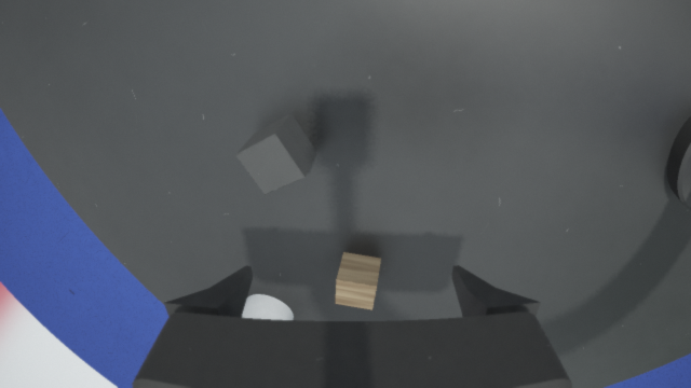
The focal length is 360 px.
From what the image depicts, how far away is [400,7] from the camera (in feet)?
0.60

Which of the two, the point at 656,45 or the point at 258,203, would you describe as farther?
the point at 258,203

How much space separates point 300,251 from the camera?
0.31 m

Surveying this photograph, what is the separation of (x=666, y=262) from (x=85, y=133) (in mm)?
575

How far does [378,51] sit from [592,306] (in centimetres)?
31.8

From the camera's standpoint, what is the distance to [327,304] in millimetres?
348

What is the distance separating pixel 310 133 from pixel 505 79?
13.2cm

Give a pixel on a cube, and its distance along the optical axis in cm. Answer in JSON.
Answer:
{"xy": [357, 280], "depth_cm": 27.5}

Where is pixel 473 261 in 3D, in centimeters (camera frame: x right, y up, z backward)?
(10.6, -5.6, -28.1)

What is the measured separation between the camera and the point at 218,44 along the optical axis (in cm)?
21.3

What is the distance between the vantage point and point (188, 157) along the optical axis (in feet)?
0.89

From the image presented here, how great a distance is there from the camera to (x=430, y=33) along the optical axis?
0.19m

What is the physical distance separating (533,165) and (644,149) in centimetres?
9.1

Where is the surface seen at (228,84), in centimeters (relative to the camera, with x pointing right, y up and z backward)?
(-8.0, 7.5, -22.9)

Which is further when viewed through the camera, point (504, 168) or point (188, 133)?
point (188, 133)

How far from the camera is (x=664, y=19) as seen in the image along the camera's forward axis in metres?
0.14

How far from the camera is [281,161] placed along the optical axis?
217 millimetres

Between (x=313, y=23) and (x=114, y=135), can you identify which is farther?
(x=114, y=135)
